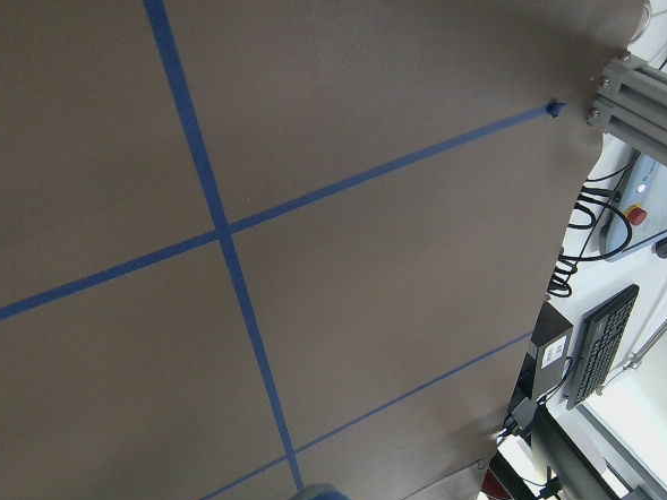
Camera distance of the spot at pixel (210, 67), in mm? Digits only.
318
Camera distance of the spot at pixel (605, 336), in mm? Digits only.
1187
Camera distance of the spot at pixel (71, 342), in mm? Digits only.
397
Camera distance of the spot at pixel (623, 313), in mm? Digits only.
1174
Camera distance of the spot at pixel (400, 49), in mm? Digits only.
373
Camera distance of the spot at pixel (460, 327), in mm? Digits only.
676
